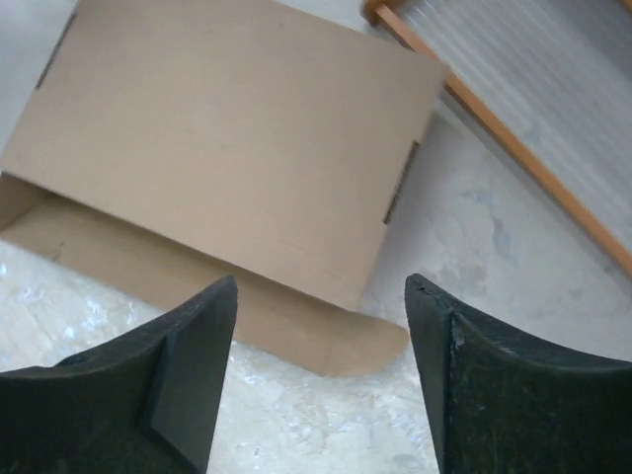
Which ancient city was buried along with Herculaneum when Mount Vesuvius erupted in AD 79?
Pompeii was buried in the same eruption.
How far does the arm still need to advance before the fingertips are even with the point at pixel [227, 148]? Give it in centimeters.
Around 12.9 cm to go.
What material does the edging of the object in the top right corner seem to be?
It seems to be made of wood.
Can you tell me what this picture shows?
A brown box with an open flap lies on a mottled pale surface, with two dark gripper fingers in front of it and part of a wood-edged object at the top right.
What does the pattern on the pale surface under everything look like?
mottled grey and white
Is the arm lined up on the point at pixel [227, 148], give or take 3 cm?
no
